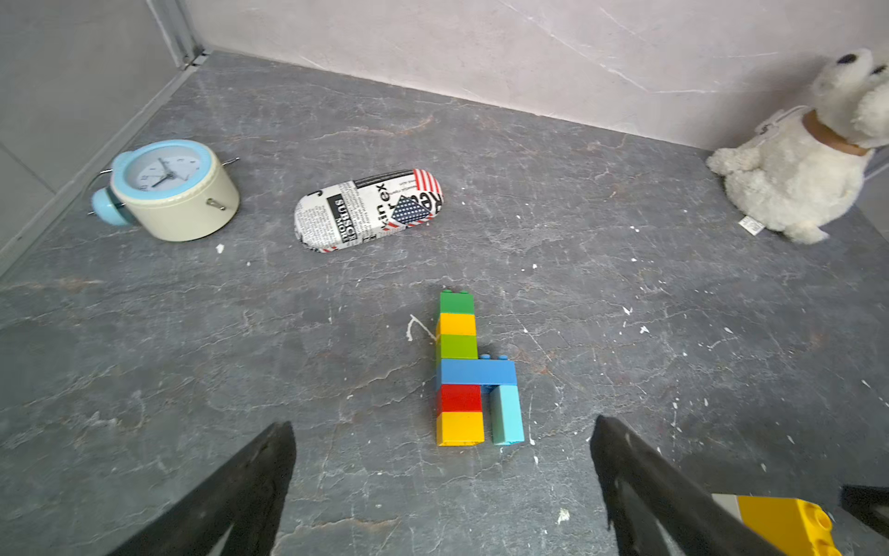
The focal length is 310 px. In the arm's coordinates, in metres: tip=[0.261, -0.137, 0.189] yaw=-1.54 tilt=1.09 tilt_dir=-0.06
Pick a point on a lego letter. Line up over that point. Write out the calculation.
Lego letter: at (473, 371)
Spot straight below the gripper: (403, 475)
Offset right in the image ≈ 0.051 m
Offset up in the image ≈ 0.066 m
Image right, in the arm's axes = (cos(yaw), sin(yaw)) = (cos(-1.54), sin(-1.54)) = (0.031, -1.000)
Image up, in the arm's axes = (-sin(yaw), cos(yaw)) = (1.000, 0.031)
Move = offset right · image right + offset up · image up = 0.051 · (0.031, -1.000) + 0.066 · (1.000, 0.031) = (0.068, -0.049) m
Target = tip + move = (0.261, -0.137) + (0.068, -0.049) = (0.329, -0.186) m
Length of the move = √(0.068² + (-0.049)²) = 0.084 m
Lined up before the move (within 0.02 m)? 0.084 ≥ 0.02, so no
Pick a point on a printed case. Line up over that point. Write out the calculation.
Printed case: at (369, 209)
Spot straight below the gripper: (403, 475)
Offset right in the image ≈ -0.052 m
Offset up in the image ≈ 0.214 m
Image right, in the arm's axes = (cos(yaw), sin(yaw)) = (cos(-1.54), sin(-1.54)) = (0.031, -1.000)
Image up, in the arm's axes = (-sin(yaw), cos(yaw)) = (1.000, 0.031)
Move = offset right · image right + offset up · image up = -0.052 · (0.031, -1.000) + 0.214 · (1.000, 0.031) = (0.212, 0.059) m
Target = tip + move = (0.261, -0.137) + (0.212, 0.059) = (0.473, -0.078) m
Length of the move = √(0.212² + 0.059²) = 0.220 m
Lined up before the move (within 0.02 m)? 0.220 ≥ 0.02, so no
